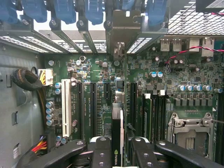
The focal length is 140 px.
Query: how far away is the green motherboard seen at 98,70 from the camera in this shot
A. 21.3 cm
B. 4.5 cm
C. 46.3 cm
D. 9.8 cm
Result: A
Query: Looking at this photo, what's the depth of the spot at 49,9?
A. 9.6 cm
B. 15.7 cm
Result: A
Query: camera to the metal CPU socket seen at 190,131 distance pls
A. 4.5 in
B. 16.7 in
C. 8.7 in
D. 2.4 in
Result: C
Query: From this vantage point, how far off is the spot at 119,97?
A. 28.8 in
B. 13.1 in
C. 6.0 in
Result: C
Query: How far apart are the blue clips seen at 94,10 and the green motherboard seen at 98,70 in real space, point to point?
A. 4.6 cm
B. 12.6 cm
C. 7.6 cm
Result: B
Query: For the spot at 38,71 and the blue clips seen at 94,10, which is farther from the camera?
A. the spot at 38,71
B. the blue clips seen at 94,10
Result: A
